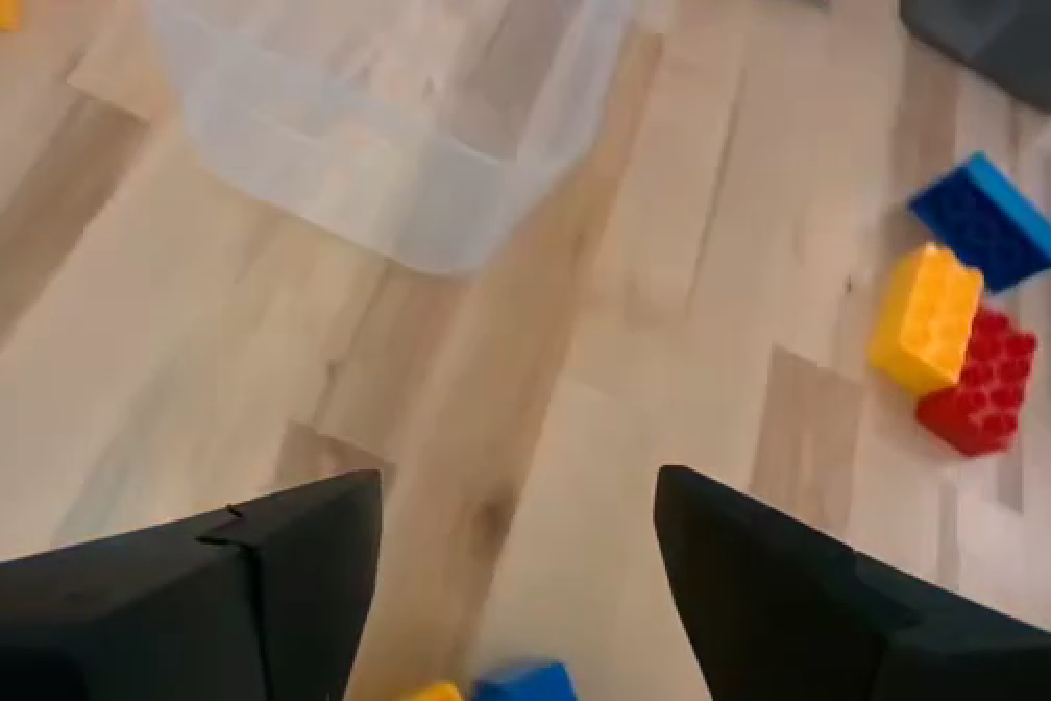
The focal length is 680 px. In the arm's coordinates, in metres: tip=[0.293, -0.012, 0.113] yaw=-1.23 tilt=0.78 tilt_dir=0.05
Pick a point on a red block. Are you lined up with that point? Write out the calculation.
Red block: at (966, 414)
Where the gripper would land if lowered vertically: (389, 579)
Gap right in the picture ~ 0.245 m
Gap up in the picture ~ 0.073 m
Picture right, in the arm's axes = (cos(yaw), sin(yaw)) = (cos(-1.23), sin(-1.23)) = (0.334, -0.942)
Picture up, in the arm's axes = (-sin(yaw), cos(yaw)) = (0.942, 0.334)
Move = gap right * picture right + gap up * picture up = 0.245 * (0.334, -0.942) + 0.073 * (0.942, 0.334) = (0.151, -0.206) m
Target = tip + move = (0.293, -0.012) + (0.151, -0.206) = (0.444, -0.218) m
Distance to move = sqrt(0.151**2 + (-0.206)**2) = 0.255 m
Lined up (within 0.02 m)? 0.255 >= 0.02, so no
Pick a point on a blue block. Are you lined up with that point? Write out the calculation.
Blue block: at (976, 211)
Where the gripper would land if lowered vertically: (389, 579)
Gap right in the picture ~ 0.277 m
Gap up in the picture ~ 0.178 m
Picture right, in the arm's axes = (cos(yaw), sin(yaw)) = (cos(-1.23), sin(-1.23)) = (0.334, -0.942)
Picture up, in the arm's axes = (-sin(yaw), cos(yaw)) = (0.942, 0.334)
Move = gap right * picture right + gap up * picture up = 0.277 * (0.334, -0.942) + 0.178 * (0.942, 0.334) = (0.260, -0.201) m
Target = tip + move = (0.293, -0.012) + (0.260, -0.201) = (0.553, -0.213) m
Distance to move = sqrt(0.260**2 + (-0.201)**2) = 0.329 m
Lined up (within 0.02 m)? 0.329 >= 0.02, so no
